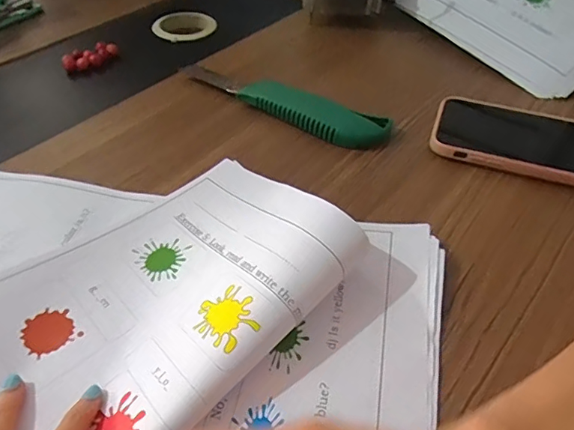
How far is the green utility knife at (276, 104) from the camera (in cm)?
42.0
